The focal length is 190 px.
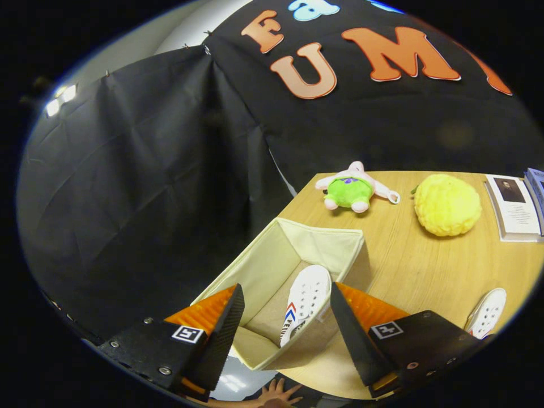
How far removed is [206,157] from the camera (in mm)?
882

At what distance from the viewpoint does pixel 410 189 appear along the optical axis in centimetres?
44.4

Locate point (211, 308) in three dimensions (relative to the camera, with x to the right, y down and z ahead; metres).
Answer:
(-0.042, 0.077, 0.099)

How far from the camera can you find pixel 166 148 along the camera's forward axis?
0.755 m

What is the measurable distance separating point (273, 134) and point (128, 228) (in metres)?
0.955

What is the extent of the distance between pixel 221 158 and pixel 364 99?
75.8 cm

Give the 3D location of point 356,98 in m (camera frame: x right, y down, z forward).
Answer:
(0.322, -0.491, 0.571)

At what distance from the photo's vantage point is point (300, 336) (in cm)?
16.2

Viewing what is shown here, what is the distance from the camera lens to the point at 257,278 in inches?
14.34

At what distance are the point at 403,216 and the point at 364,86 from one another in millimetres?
569

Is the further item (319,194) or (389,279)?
(319,194)

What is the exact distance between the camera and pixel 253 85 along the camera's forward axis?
84.0 cm

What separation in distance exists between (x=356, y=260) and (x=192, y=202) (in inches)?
31.33

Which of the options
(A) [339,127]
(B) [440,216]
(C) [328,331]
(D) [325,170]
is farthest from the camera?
(D) [325,170]

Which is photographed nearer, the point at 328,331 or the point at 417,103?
the point at 328,331

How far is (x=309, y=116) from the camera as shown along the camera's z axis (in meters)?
0.798

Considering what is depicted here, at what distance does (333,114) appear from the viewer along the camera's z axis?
2.306 ft

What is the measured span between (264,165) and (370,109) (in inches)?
26.90

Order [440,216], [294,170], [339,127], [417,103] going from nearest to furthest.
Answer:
[440,216]
[417,103]
[339,127]
[294,170]

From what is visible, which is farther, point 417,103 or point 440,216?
point 417,103

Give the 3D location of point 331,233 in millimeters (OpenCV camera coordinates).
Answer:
(90, 51, 269)

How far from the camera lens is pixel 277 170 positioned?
3.722ft

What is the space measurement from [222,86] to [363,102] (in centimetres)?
82.3
